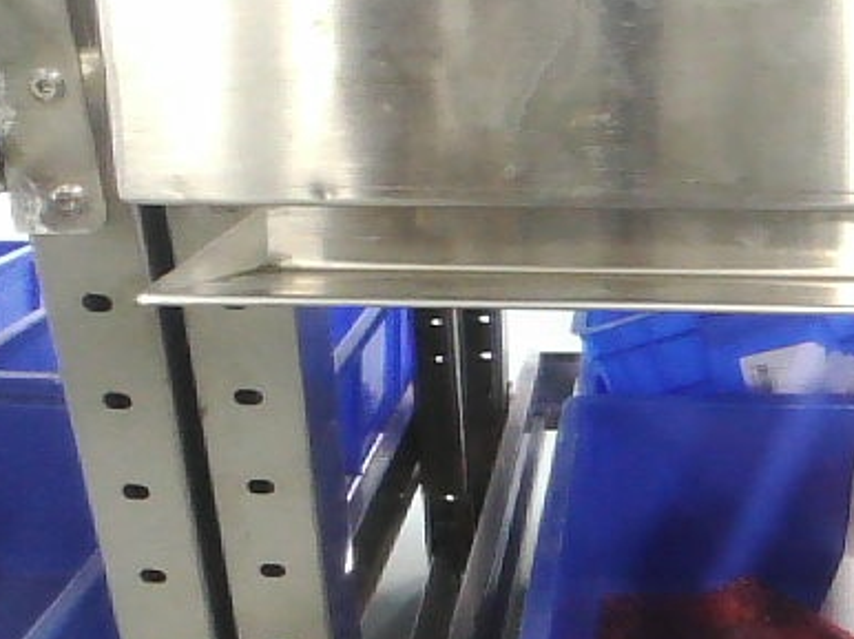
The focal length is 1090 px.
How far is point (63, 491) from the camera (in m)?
0.953
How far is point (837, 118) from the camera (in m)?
0.292
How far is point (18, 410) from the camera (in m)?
0.946
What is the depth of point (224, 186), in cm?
30.7
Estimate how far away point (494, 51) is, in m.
0.295
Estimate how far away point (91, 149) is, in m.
0.444
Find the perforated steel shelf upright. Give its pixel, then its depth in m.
(202, 507), 0.514 m
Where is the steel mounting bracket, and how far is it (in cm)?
(21, 9), 41.9 cm
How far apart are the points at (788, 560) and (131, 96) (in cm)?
76.8
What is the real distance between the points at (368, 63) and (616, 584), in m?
0.738
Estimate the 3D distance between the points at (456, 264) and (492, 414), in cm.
98.1
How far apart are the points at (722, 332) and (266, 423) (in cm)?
49.7
